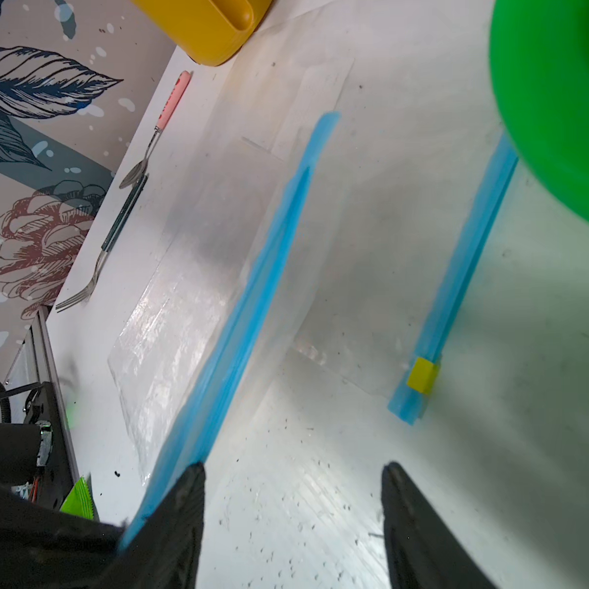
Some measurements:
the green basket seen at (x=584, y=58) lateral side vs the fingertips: Right
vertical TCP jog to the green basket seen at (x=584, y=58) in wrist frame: 9.8 cm up
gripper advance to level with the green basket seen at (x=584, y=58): 2.1 cm
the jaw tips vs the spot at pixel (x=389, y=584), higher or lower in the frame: Higher
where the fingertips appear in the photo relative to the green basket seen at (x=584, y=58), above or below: Below
